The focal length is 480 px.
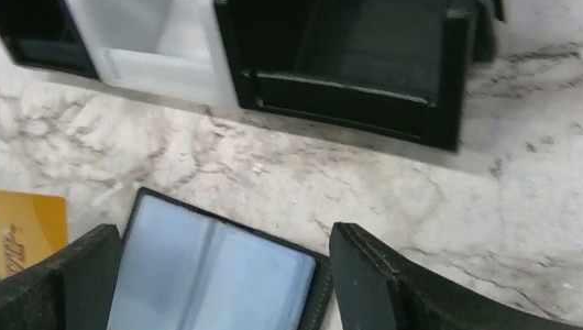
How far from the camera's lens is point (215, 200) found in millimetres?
304

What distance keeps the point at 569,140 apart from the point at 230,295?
18.9 centimetres

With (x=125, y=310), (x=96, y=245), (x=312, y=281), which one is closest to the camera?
(x=96, y=245)

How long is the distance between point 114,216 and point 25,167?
126mm

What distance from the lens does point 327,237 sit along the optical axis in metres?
0.265

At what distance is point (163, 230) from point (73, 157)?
12.6 centimetres

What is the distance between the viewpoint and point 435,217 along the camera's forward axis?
0.243 metres

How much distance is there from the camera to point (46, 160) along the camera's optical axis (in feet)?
1.277

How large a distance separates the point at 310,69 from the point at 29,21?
250 millimetres

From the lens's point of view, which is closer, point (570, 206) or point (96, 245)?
point (96, 245)

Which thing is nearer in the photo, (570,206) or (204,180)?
(570,206)

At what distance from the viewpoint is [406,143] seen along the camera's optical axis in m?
0.257

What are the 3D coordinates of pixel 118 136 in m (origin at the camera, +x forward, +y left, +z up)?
(0.355, 0.133, 0.021)

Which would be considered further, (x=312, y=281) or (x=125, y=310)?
(x=125, y=310)

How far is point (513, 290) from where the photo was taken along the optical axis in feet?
0.728

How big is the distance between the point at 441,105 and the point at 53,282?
0.165 metres

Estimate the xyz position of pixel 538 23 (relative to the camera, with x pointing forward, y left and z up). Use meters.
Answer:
(0.240, -0.118, 0.068)

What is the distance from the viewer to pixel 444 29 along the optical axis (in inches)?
7.18

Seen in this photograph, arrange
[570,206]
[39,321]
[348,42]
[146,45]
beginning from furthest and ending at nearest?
1. [146,45]
2. [348,42]
3. [570,206]
4. [39,321]

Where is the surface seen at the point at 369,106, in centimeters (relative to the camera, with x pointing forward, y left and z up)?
(22.8, -3.6, 2.7)

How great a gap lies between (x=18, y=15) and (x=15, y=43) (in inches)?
0.86

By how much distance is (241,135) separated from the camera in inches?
11.98

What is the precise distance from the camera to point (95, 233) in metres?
0.126
